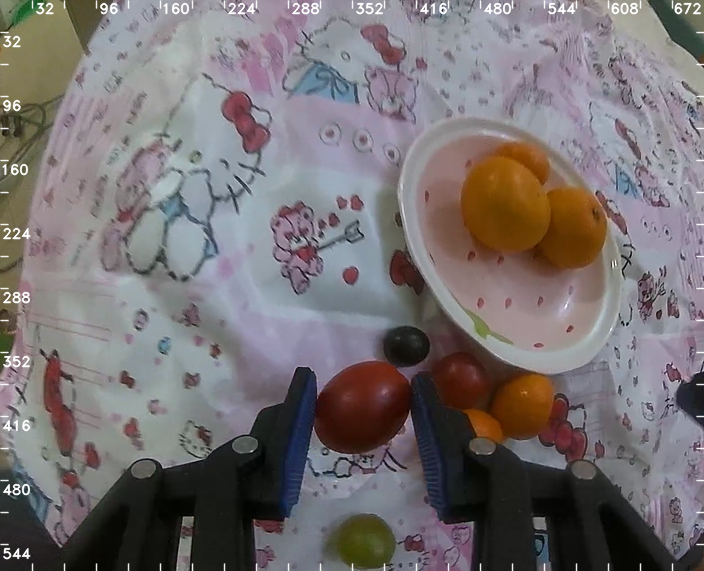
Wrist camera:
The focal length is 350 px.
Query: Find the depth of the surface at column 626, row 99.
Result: Approximately 312 millimetres
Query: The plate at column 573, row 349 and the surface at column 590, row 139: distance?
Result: Approximately 245 millimetres
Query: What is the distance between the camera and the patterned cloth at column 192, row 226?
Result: Approximately 164 millimetres
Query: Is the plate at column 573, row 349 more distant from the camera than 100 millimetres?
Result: Yes
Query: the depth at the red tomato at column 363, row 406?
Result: Approximately 109 millimetres
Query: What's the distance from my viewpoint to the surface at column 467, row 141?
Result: Approximately 233 millimetres
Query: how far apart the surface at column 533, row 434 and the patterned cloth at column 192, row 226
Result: Approximately 223 millimetres
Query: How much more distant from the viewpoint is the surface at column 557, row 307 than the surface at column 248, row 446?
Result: Approximately 150 millimetres
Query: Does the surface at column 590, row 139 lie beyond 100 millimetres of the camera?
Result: Yes
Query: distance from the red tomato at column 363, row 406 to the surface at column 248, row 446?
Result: Approximately 45 millimetres
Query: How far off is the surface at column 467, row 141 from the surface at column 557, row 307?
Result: Approximately 143 millimetres
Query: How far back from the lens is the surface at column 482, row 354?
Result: Approximately 196 millimetres
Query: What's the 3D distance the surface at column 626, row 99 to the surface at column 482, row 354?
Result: Approximately 443 millimetres
